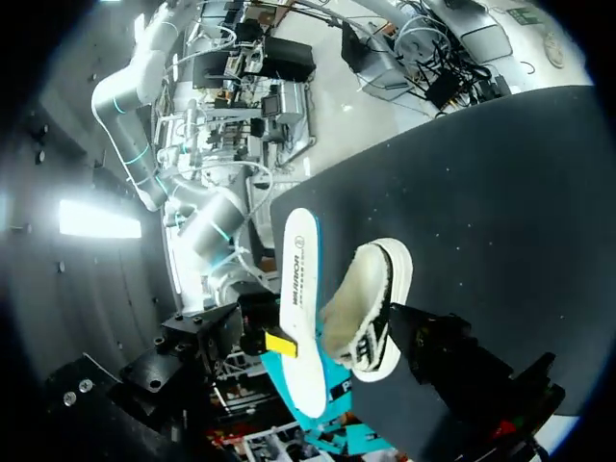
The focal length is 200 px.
Which is closer to where the photo was taken from, the shoe seen at column 371, row 308 or the insole seen at column 299, row 308? The insole.
how far is the shoe seen at column 371, row 308 from the insole seen at column 299, row 308 in real life 11.2 centimeters.
Which is nearer to the camera, would you say: the spot at column 220, row 138 or the spot at column 240, row 295? The spot at column 240, row 295.
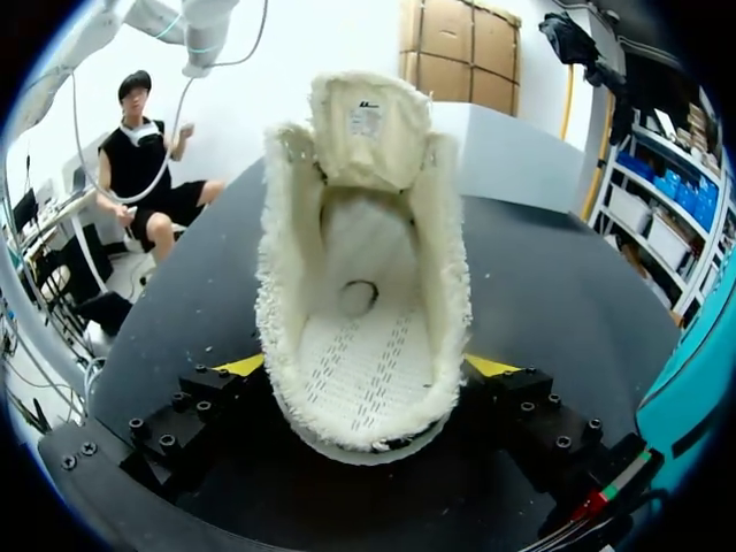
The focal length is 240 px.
Which is closer to where the photo was taken from, the tongue seen at column 366, row 127 or the shoe seen at column 361, row 231? The tongue.
how far is the shoe seen at column 361, row 231 from the tongue seen at column 366, row 127 in real life 8.6 centimeters.
Which is nearer to the camera, would you say: the spot at column 381, row 330 or the spot at column 230, row 176? The spot at column 381, row 330.
